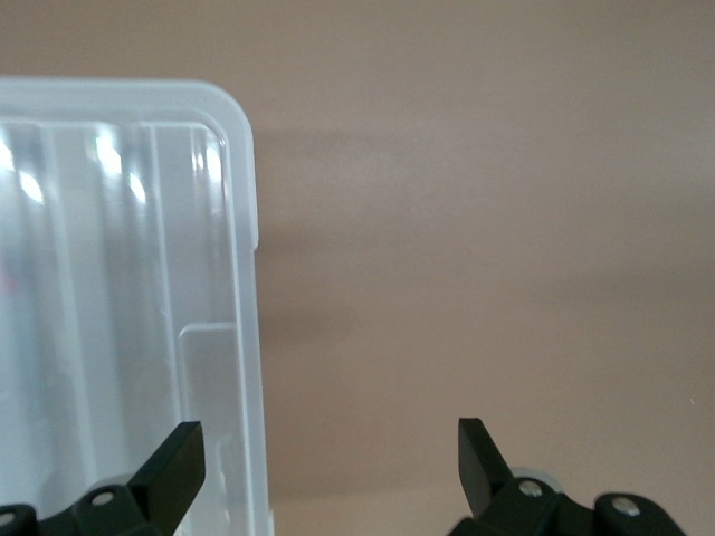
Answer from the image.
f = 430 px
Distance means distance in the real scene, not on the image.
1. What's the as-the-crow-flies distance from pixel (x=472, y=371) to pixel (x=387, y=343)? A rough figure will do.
11 cm.
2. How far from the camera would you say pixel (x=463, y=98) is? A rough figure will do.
46 cm.
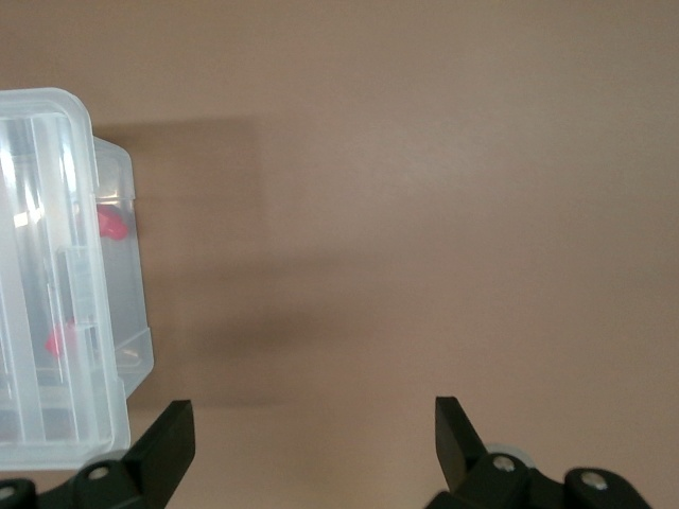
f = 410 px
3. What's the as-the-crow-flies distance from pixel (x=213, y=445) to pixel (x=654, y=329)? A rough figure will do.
67 cm.
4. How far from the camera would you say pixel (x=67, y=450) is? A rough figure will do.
44 cm.
